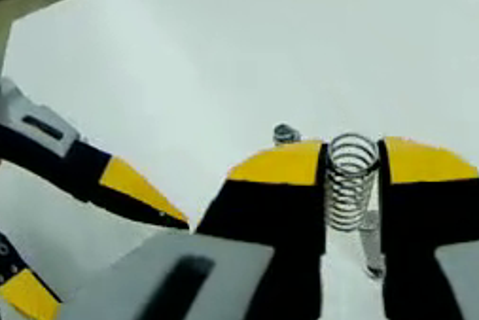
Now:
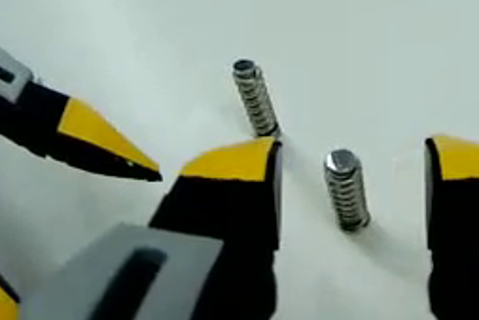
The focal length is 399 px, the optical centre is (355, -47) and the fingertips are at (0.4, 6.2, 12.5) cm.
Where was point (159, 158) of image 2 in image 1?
[189, 211]
